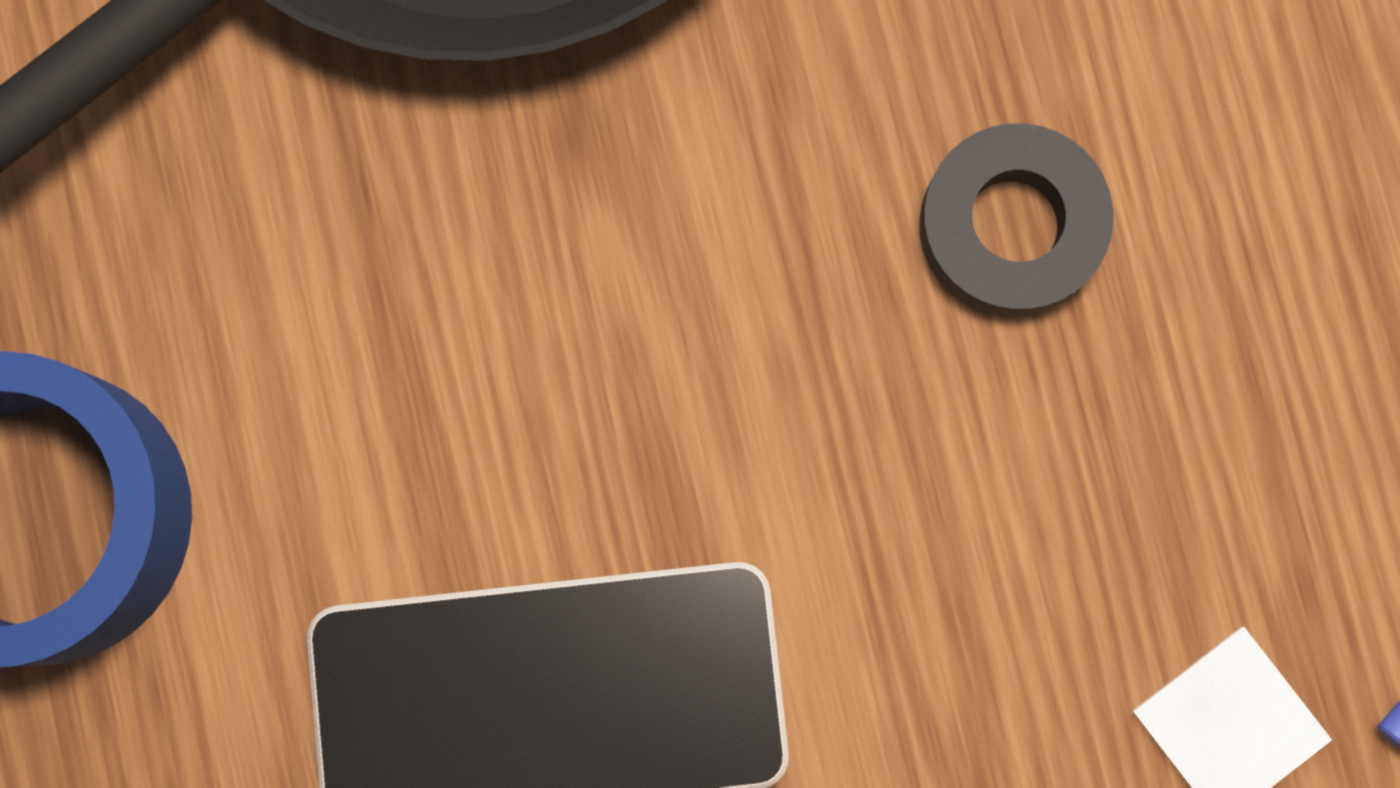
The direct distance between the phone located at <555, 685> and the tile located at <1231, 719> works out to twenty-three centimetres.
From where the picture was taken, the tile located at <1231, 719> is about seventy centimetres away.
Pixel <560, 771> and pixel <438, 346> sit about fifteen centimetres from each other.
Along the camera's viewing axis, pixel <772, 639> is seventy centimetres out.
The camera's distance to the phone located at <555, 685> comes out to seventy centimetres.
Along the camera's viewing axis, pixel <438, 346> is seventy-two centimetres out.
